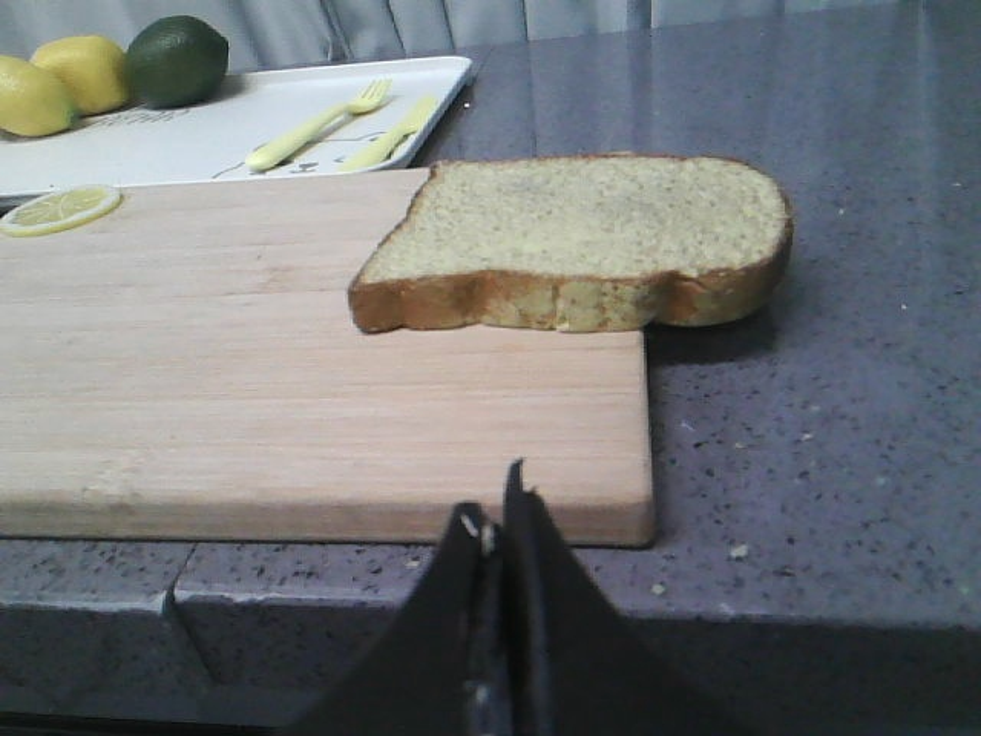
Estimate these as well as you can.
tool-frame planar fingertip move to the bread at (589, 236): Right by 3.2 centimetres, up by 1.6 centimetres.
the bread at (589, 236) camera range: 26.0 centimetres.
